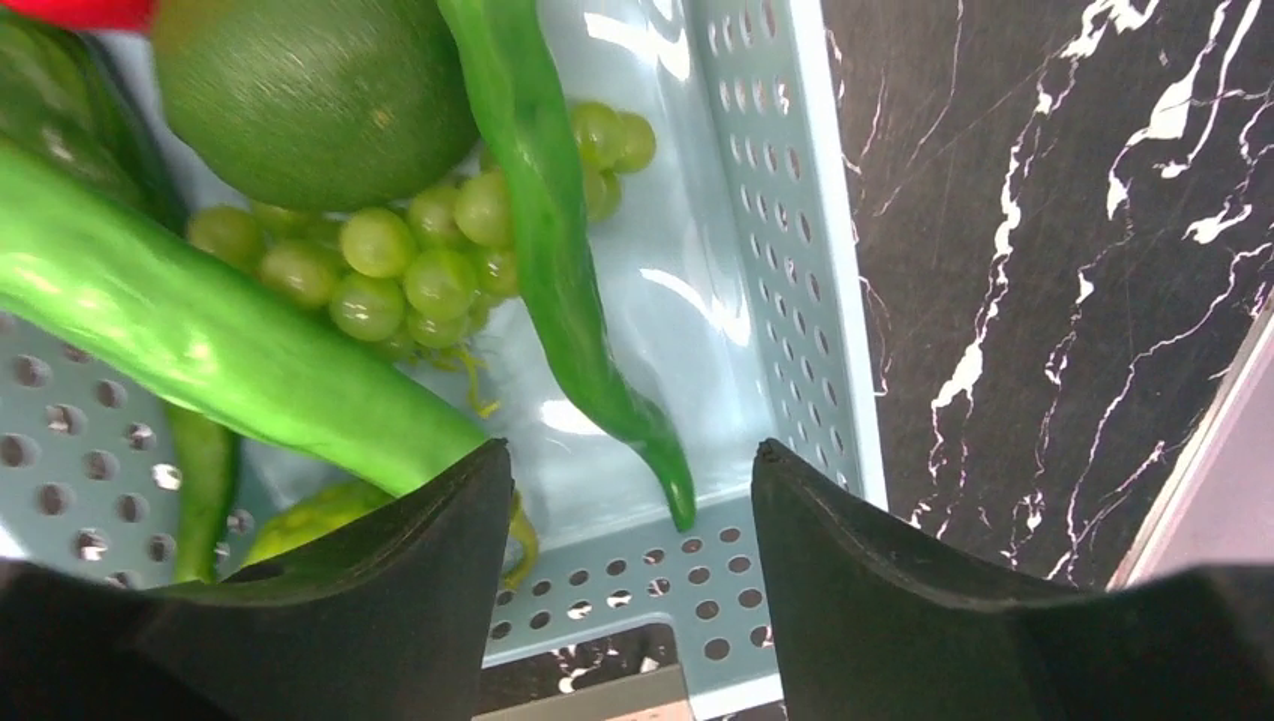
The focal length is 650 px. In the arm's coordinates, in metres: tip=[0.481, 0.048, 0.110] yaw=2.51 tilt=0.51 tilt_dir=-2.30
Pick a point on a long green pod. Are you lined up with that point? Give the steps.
Long green pod: at (104, 278)
Where the gripper would land: (620, 377)
Error right in the picture: about -0.110 m
Error up in the picture: about 0.040 m
Picture right, in the arm's axes = (cos(yaw), sin(yaw)) = (cos(2.51), sin(2.51)) = (-0.807, 0.590)
Picture up, in the arm's axes = (-sin(yaw), cos(yaw)) = (-0.590, -0.807)
Move = error right * picture right + error up * picture up = -0.110 * (-0.807, 0.590) + 0.040 * (-0.590, -0.807) = (0.065, -0.097) m
Goal = tip + move = (0.481, 0.048) + (0.065, -0.097) = (0.546, -0.049) m
Length of the move = sqrt(0.065^2 + (-0.097)^2) = 0.117 m
Lined up (within 0.02 m)? 0.117 >= 0.02, so no
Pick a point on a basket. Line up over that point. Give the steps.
Basket: at (723, 248)
Where the gripper would land: (620, 377)
Error right in the picture: about 0.037 m
Error up in the picture: about 0.029 m
Picture right, in the arm's axes = (cos(yaw), sin(yaw)) = (cos(2.51), sin(2.51)) = (-0.807, 0.590)
Picture up, in the arm's axes = (-sin(yaw), cos(yaw)) = (-0.590, -0.807)
Move = error right * picture right + error up * picture up = 0.037 * (-0.807, 0.590) + 0.029 * (-0.590, -0.807) = (-0.047, -0.002) m
Goal = tip + move = (0.481, 0.048) + (-0.047, -0.002) = (0.434, 0.046) m
Length of the move = sqrt((-0.047)^2 + (-0.002)^2) = 0.047 m
Lined up before the move (within 0.02 m)? 0.047 >= 0.02, so no
